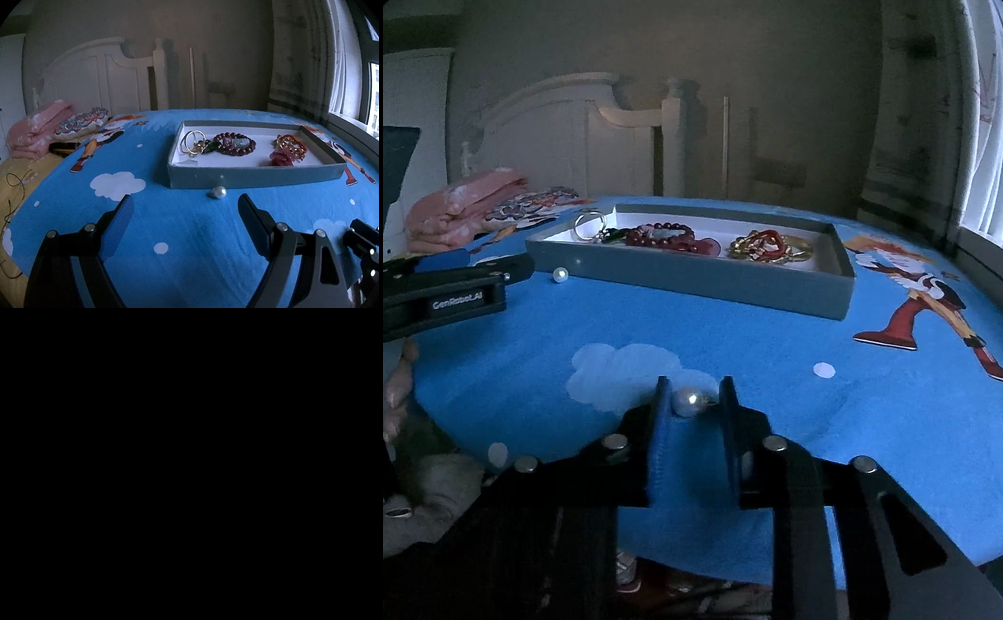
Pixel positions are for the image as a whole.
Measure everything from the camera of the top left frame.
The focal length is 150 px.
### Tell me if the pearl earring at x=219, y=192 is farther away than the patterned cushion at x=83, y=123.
no

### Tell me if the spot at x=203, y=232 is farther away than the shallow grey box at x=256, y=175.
no

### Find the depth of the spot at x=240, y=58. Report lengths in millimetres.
around 820 mm

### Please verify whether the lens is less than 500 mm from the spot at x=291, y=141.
yes

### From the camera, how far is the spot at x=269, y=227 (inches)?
around 2.6 in

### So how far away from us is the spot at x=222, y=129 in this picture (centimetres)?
around 31.5 cm

